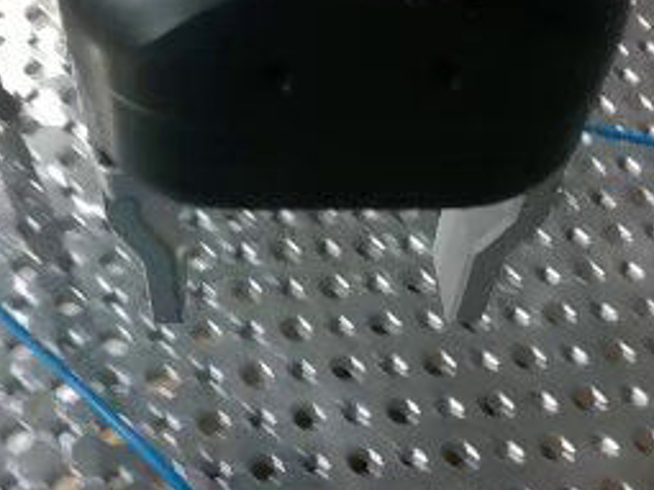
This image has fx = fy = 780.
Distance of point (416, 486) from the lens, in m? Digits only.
0.213

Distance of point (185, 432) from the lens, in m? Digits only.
0.212

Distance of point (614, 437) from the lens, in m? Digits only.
0.227

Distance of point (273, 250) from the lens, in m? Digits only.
0.247

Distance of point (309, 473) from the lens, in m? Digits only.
0.211

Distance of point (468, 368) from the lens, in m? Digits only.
0.233

